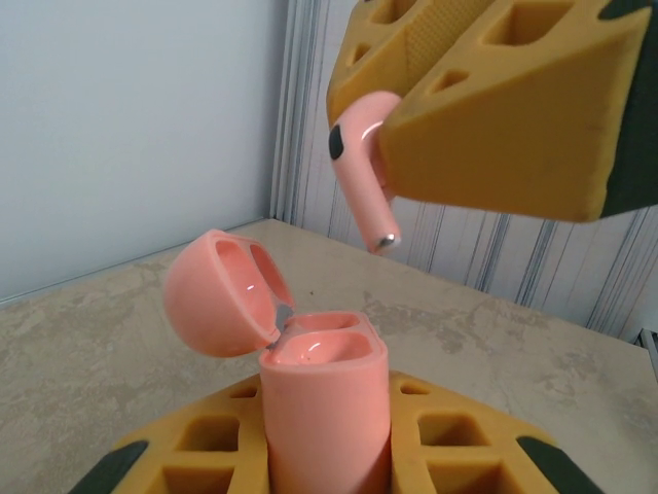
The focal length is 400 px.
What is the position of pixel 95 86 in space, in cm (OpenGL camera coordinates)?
(-33.6, 23.0, -57.9)

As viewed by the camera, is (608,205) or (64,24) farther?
(64,24)

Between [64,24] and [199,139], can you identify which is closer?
[64,24]

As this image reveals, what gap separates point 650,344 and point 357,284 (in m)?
0.451

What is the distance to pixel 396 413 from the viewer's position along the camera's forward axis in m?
0.068

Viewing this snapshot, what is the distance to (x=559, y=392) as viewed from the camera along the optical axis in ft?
1.529

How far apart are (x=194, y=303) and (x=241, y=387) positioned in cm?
2.8

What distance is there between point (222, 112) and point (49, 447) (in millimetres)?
642

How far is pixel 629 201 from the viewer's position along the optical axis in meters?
0.072

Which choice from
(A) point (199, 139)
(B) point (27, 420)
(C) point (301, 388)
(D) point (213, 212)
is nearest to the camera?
(C) point (301, 388)

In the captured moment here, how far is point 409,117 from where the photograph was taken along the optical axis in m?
0.065

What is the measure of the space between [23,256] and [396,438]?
682 millimetres

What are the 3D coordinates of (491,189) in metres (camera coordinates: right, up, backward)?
(0.028, 0.009, -0.068)

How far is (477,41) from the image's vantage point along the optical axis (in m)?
0.066

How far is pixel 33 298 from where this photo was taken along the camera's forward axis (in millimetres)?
501

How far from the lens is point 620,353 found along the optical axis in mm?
563

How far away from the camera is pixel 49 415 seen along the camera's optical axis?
34.7 cm
